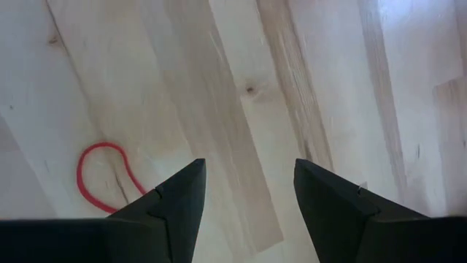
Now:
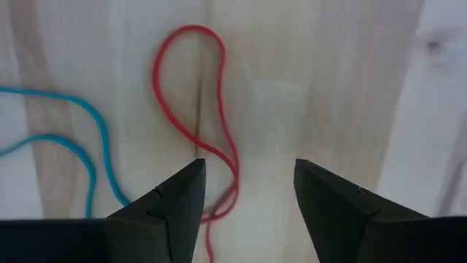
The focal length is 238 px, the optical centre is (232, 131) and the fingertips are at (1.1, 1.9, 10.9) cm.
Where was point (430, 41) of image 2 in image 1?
[247, 87]
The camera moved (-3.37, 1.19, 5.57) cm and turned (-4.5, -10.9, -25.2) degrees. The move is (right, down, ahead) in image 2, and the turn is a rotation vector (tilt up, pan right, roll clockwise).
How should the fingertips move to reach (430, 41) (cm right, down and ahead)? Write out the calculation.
Same point in image 1: (247, 87)
Lens distortion: small
With the camera's turn undone = (247, 87) rotated by (4.5, 10.9, 25.2) degrees = (316, 87)
Shift in x = 316 − 430 = -114 px
Pixels from centre = 316 − 232 = 84 px
Depth = (focal length × move right − pixels from centre × move ahead) ÷ shift = (238 × (-3.37) − 84 × 5.57) ÷ (-114) = (-802.06 − 467.88) ÷ (-114) = -1269.94 ÷ (-114) = 11.1 cm
Right of the camera ≈ 9.4 cm
Down from the camera ≈ -4.2 cm
From the fingertips = (right, down, depth) − fingertips = (9.4, -4.2, 11.1) − (1.1, 1.9, 10.9) = (8.3, -6.1, 0.2) cm
Between the fingers? no
